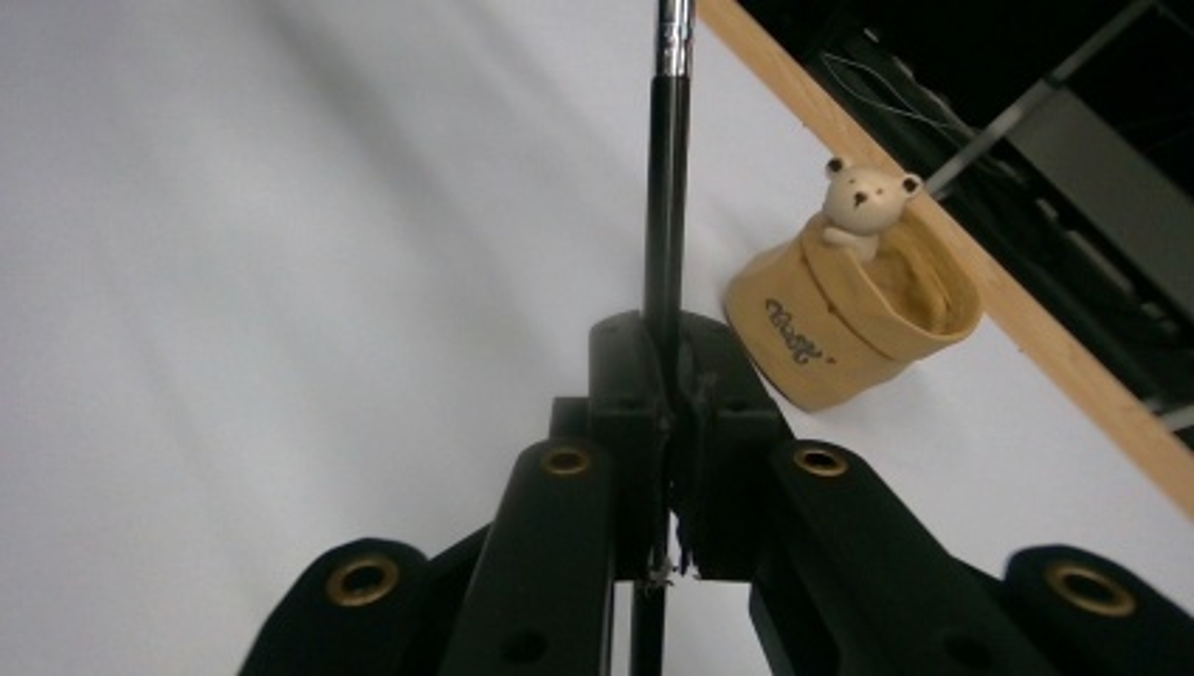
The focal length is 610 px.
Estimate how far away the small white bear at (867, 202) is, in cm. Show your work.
Actual size ≈ 3.0 cm
Opposite edges: (856, 250), (875, 171)
Apparent size = sqrt((875 - 856)^2 + (250 - 171)^2) = 81 px
Distance = focal length * actual size / apparent size = 610 * 3.0 / 81 = 22.6 cm
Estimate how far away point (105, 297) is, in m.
0.208
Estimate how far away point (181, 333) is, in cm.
21.1
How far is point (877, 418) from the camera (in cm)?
30.9
